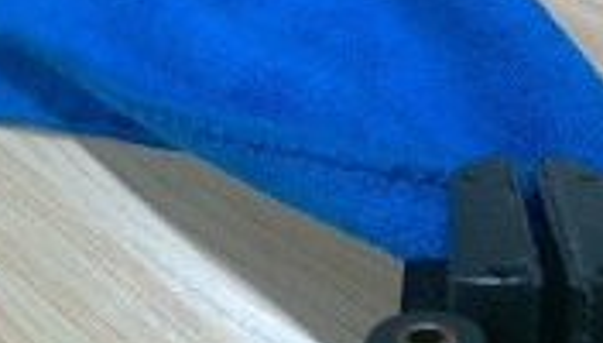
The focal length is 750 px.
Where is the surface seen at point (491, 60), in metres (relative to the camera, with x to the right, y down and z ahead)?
(0.047, -0.028, 0.178)

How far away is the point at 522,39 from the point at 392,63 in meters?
0.04

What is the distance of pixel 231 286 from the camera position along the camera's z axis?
17.0 centimetres

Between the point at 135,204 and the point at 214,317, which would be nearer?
the point at 214,317

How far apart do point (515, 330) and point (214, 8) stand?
6.73 inches

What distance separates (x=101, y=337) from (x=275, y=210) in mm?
46

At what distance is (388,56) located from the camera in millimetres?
198

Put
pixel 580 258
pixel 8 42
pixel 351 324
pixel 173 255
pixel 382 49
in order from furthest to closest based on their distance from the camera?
pixel 8 42
pixel 382 49
pixel 173 255
pixel 351 324
pixel 580 258

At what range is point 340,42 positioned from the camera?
0.21 m

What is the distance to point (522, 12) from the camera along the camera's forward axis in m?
0.18

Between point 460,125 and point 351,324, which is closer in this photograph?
point 351,324

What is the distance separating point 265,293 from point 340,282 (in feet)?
0.05

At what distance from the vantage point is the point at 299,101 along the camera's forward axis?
196mm

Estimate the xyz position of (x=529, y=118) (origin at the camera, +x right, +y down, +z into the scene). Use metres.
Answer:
(0.054, -0.013, 0.169)

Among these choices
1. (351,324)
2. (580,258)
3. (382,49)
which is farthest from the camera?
(382,49)

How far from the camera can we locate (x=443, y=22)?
191 millimetres

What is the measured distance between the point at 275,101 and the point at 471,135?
2.06 inches

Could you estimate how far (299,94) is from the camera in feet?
0.65

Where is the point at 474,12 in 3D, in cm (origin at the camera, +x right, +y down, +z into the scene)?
(4.4, -4.1, 18.5)

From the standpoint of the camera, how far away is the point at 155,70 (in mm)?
217

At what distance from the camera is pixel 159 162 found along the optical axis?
0.650 feet

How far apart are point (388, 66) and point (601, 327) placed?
133 millimetres
